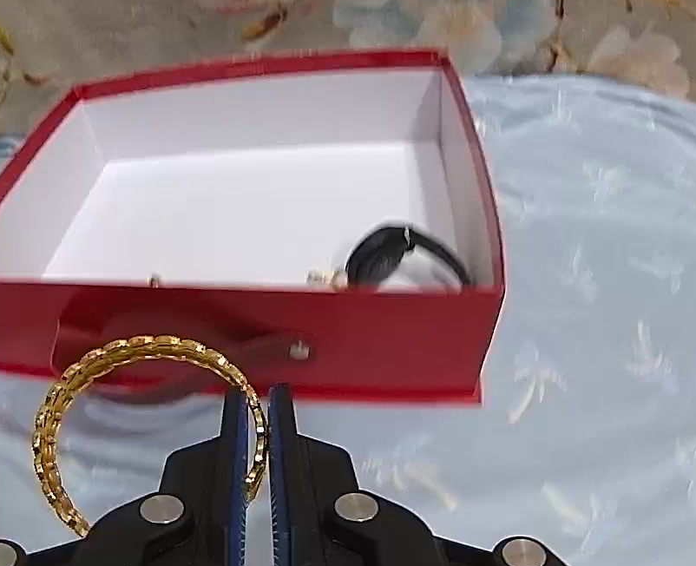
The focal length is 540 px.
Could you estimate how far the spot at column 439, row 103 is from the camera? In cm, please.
About 42.3 centimeters from the camera.
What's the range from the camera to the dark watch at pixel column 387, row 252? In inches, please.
Its depth is about 12.7 inches.
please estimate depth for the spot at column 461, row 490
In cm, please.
It's 25.4 centimeters away.
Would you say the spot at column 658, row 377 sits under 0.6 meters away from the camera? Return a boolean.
True
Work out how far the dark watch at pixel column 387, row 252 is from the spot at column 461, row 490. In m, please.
My estimate is 0.144 meters.
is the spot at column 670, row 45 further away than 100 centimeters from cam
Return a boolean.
False
